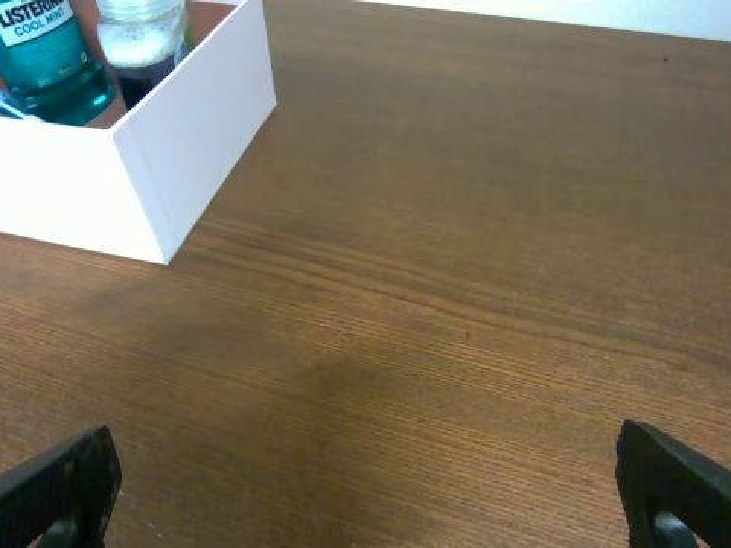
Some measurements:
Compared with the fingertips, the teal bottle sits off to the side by 9 inches to the left.
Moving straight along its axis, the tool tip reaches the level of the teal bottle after 12 inches.
